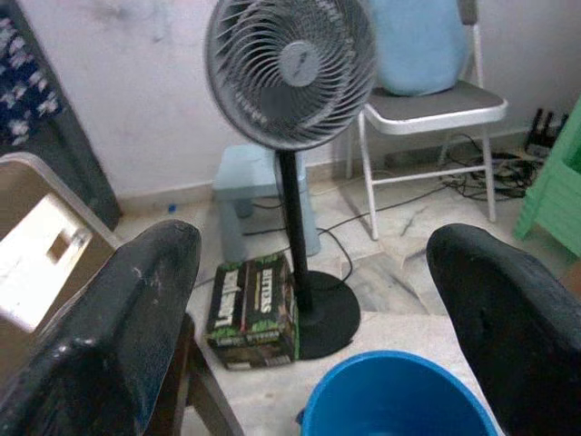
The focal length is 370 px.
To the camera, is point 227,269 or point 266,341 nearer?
point 266,341

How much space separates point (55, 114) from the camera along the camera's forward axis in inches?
40.02

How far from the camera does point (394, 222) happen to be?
127.3cm

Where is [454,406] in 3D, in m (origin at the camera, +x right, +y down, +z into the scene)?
(0.255, 0.295, 0.581)

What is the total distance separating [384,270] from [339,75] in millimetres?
681

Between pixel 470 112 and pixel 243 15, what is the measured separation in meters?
0.75

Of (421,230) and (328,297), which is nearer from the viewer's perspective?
(328,297)

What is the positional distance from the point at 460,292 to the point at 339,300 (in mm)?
945

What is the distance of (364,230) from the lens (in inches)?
49.39

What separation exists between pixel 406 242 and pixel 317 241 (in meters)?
0.29

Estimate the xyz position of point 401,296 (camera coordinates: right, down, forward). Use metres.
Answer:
(0.300, 0.212, 1.019)

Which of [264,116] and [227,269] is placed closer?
[264,116]

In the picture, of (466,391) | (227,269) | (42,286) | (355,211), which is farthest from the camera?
(355,211)

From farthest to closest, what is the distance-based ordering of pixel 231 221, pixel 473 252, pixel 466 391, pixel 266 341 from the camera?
1. pixel 231 221
2. pixel 266 341
3. pixel 466 391
4. pixel 473 252

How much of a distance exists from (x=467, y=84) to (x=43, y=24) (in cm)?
131.0

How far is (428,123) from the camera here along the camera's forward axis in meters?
1.01

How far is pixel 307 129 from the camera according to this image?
58.4cm

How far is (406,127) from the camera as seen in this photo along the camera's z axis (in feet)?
3.31

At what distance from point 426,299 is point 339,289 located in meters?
0.23

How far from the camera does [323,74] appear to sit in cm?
55.8

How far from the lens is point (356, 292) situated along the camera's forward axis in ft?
3.42

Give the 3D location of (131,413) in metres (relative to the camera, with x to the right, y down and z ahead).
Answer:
(-0.029, 0.035, 0.066)

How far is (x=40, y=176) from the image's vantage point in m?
0.29
